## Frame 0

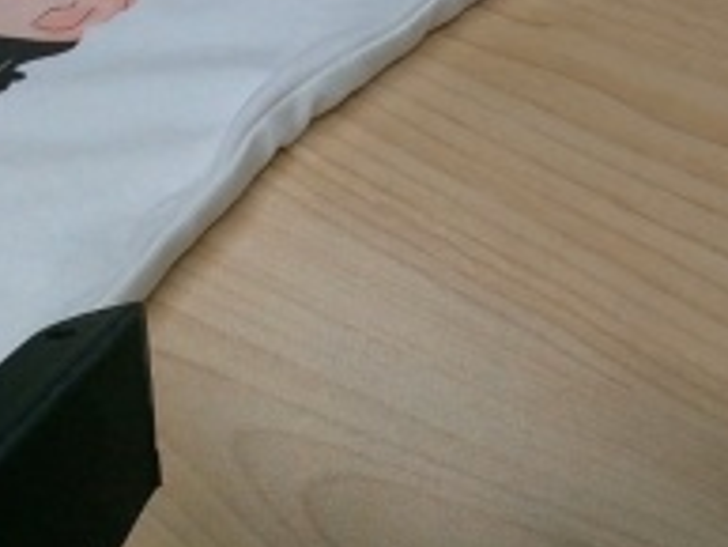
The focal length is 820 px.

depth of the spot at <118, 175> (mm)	169
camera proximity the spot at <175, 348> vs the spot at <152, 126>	spot at <175, 348>
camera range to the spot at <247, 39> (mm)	199
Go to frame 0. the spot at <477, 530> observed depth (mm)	121
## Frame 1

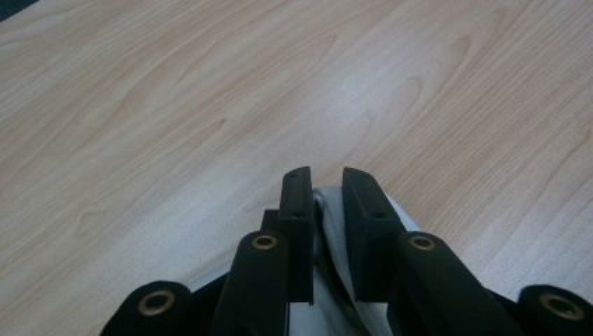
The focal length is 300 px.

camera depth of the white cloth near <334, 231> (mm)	95
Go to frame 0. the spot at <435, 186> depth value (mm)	169
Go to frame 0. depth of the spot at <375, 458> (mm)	130
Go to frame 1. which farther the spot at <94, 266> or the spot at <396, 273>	spot at <94, 266>
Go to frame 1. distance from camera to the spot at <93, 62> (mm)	221
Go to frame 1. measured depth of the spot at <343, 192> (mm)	102
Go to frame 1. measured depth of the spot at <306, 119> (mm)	194
